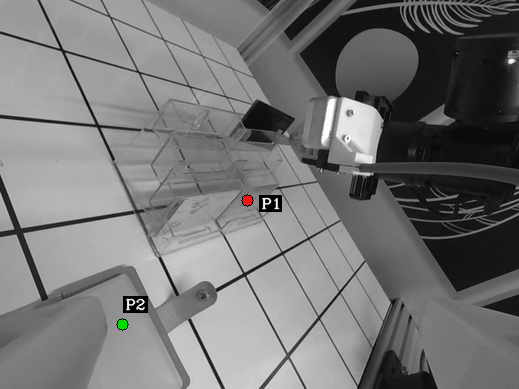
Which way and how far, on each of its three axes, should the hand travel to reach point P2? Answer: Roughly 3.8 in left, 4.3 in down and 3.6 in forward.
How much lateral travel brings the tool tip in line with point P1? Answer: Something like 0.6 in left.
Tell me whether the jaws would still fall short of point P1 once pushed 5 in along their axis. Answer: Yes
